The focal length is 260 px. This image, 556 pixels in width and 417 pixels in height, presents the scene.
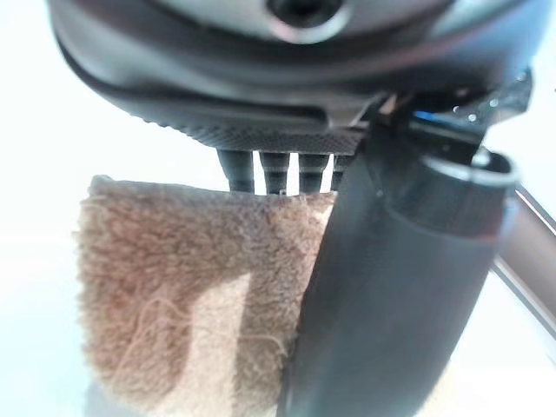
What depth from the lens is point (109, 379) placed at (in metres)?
0.079

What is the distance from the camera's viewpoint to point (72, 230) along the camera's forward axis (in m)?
0.079

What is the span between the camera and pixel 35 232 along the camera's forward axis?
0.340 ft

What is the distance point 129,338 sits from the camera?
0.270 feet

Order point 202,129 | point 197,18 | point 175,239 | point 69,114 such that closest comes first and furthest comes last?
point 197,18 → point 202,129 → point 175,239 → point 69,114

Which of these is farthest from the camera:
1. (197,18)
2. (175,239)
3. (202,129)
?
(175,239)

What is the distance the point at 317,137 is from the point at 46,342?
0.113m

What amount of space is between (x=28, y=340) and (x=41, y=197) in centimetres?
5.7

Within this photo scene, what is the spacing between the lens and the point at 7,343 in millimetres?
85

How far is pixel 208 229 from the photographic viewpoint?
9.1 centimetres

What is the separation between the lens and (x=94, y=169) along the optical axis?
131 mm

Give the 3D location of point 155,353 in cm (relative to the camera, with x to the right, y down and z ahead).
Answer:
(-4.2, 4.2, 8.3)

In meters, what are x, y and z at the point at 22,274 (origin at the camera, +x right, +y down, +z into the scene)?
(-0.098, 0.020, 0.096)

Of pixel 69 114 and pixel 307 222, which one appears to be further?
pixel 69 114

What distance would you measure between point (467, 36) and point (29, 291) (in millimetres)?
144

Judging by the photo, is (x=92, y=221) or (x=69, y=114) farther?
(x=69, y=114)

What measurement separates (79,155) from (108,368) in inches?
3.98

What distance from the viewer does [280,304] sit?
9.0 centimetres

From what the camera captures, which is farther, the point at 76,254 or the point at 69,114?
the point at 69,114

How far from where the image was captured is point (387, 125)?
0.053 m

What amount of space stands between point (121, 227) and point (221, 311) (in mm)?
41

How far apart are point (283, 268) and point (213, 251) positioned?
2.5cm

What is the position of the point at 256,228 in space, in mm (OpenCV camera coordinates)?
(-12, 4, 94)
